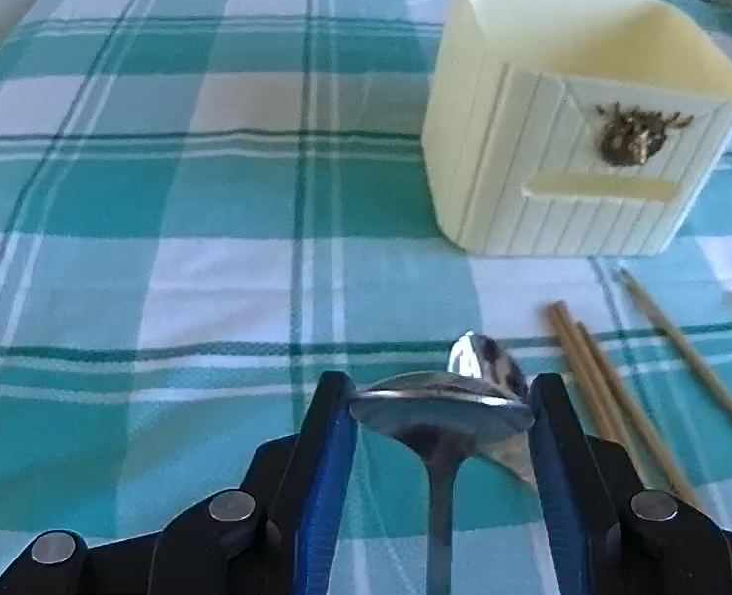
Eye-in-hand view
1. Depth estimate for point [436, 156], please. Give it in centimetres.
That's 36.2 centimetres.
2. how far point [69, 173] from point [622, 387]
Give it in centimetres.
That's roughly 35.3 centimetres.
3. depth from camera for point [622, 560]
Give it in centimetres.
It's 6.7 centimetres away.
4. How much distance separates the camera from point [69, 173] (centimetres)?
Looks like 35.6 centimetres.
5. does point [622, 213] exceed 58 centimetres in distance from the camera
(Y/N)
N
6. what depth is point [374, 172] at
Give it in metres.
I'd say 0.383 metres.
